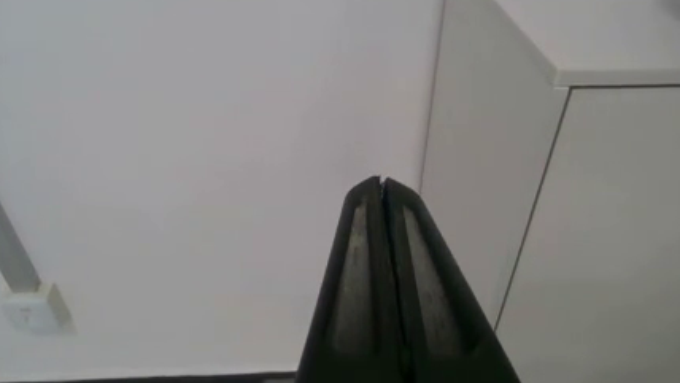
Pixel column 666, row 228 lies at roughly 34 centimeters from the camera.
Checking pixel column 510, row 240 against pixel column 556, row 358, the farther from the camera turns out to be pixel column 556, row 358.
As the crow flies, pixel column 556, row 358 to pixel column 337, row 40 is 36 centimeters.
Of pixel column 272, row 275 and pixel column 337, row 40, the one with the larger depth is pixel column 272, row 275.
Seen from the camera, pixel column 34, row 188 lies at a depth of 61 centimeters.
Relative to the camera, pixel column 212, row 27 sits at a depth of 52 centimeters.
